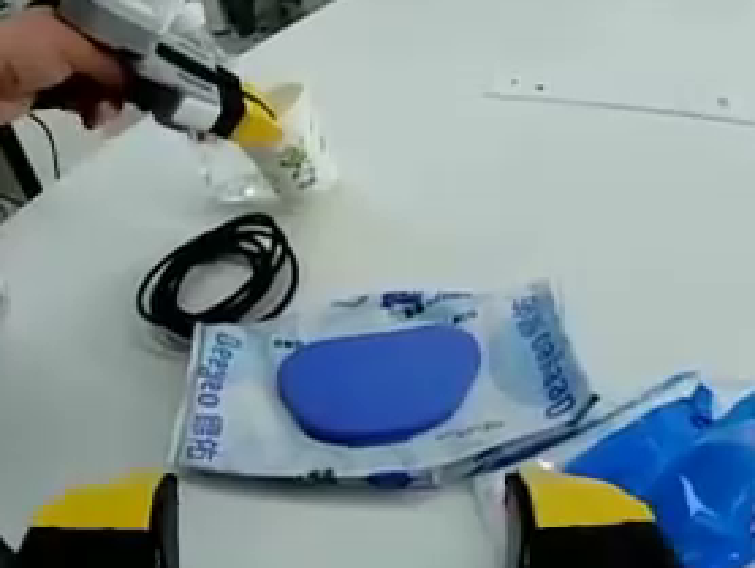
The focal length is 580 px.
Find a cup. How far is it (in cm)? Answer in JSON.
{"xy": [300, 164], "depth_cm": 43.7}
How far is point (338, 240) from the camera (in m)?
0.418
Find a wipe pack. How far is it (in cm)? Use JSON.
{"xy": [528, 400], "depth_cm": 25.8}
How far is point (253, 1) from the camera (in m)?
3.243
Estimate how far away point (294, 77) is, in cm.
74.6
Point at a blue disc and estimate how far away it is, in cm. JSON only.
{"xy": [384, 387], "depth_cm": 28.7}
